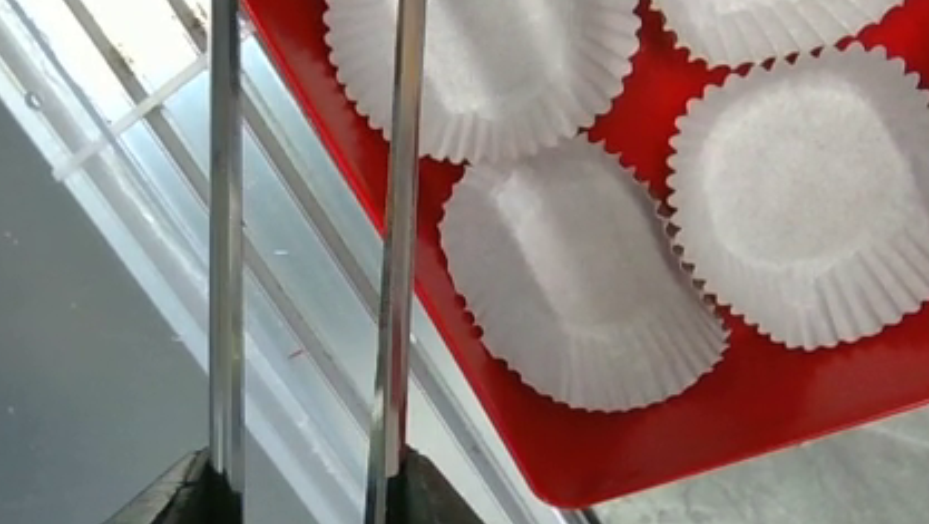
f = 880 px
Lateral offset, tool tip to the red box at x=769, y=400 (inches)? Roughly is fine. Leave out the unit. Count right as positive.
5
If I'm looking through this camera, how far away is the red box at x=769, y=400 (inches)? Roughly is fine. Leave out the unit.
9
